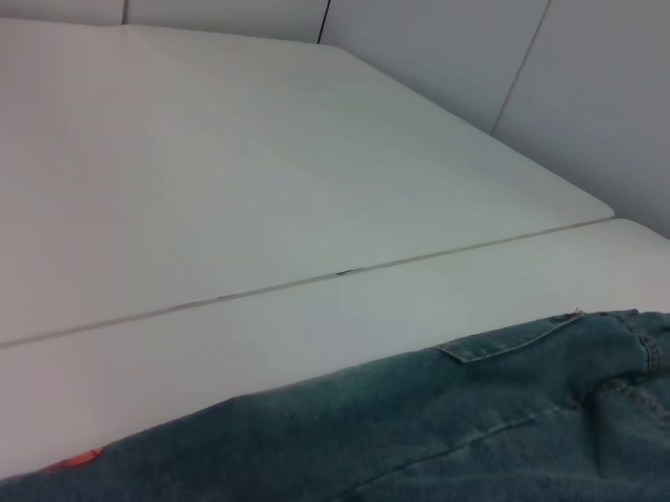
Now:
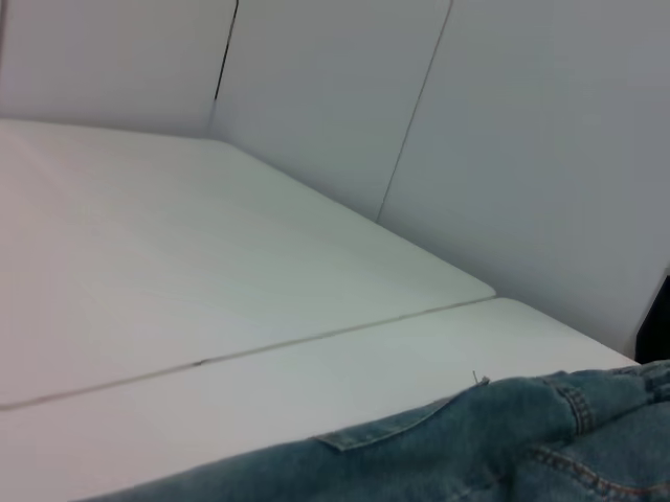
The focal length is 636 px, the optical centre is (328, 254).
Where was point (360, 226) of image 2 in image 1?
[475, 139]
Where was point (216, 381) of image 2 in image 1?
[350, 292]
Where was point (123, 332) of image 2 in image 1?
[267, 243]
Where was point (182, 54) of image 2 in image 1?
out of view
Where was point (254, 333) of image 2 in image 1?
[380, 248]
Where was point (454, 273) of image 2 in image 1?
[571, 191]
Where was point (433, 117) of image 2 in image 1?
[562, 25]
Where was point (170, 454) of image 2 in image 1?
[318, 354]
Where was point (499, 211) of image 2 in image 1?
[625, 128]
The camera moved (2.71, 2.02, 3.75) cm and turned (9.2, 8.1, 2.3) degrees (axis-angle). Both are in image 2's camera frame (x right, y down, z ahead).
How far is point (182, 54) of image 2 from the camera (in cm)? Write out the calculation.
Match in image 1: out of view, so can't triangulate
Estimated depth ≈ 105.9 cm
